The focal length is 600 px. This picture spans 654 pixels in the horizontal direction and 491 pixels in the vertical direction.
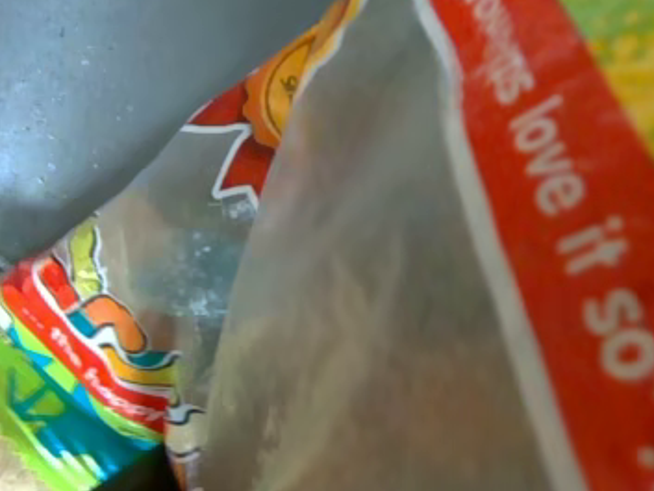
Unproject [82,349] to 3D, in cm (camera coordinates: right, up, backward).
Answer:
(-3.7, -1.6, -9.8)

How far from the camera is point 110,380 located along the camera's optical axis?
0.318ft

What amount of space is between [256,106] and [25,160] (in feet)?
0.119

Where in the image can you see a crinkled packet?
(551, 302)

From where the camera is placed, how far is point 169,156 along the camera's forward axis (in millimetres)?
94

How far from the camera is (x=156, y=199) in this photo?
0.095 m

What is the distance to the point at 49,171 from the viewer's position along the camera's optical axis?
3.82 inches

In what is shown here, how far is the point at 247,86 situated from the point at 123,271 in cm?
3.4

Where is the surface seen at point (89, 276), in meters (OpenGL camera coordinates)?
(-0.036, -0.005, -0.098)

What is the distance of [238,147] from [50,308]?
0.040 metres

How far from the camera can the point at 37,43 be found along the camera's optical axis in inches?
3.47

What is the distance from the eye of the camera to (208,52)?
3.44 inches

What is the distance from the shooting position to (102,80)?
3.58 inches

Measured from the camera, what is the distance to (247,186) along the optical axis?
88 mm
